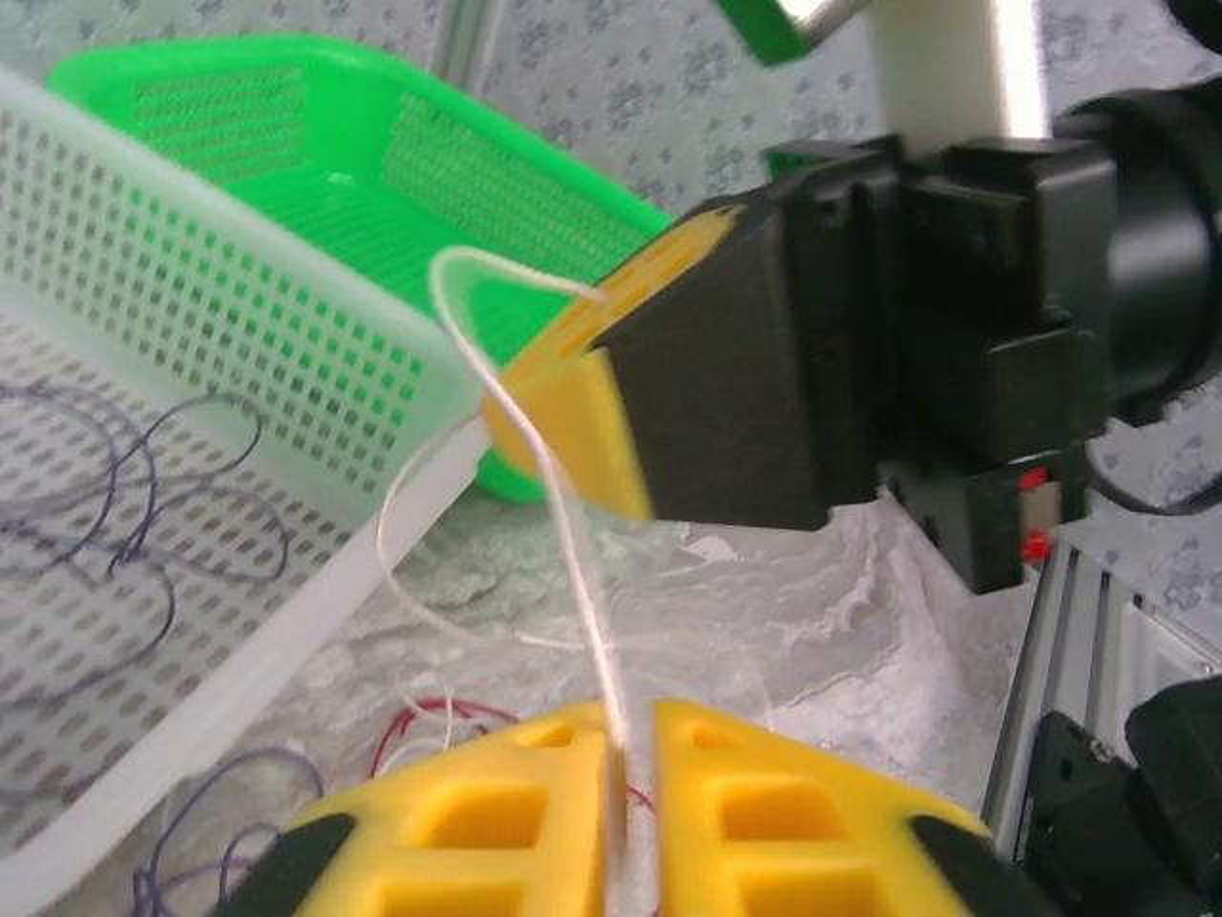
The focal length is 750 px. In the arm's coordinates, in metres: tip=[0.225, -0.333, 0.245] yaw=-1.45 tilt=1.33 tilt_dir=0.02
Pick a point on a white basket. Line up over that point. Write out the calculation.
White basket: pixel (149, 291)
Where the gripper would land: below the picture
Gap right in the picture ≈ -0.186 m
Gap up in the picture ≈ 0.280 m
Picture right, in the arm's axes = (cos(yaw), sin(yaw)) = (cos(-1.45), sin(-1.45)) = (0.121, -0.993)
Picture up, in the arm's axes = (-sin(yaw), cos(yaw)) = (0.993, 0.121)
Move = gap right × picture right + gap up × picture up = -0.186 × (0.121, -0.993) + 0.280 × (0.993, 0.121) = (0.256, 0.219) m
New position = tip + move = (0.225, -0.333) + (0.256, 0.219) = (0.481, -0.114) m
Length of the move = √(0.256² + 0.219²) = 0.337 m
Lined up before the move (within 0.02 m)? 0.337 ≥ 0.02, so no
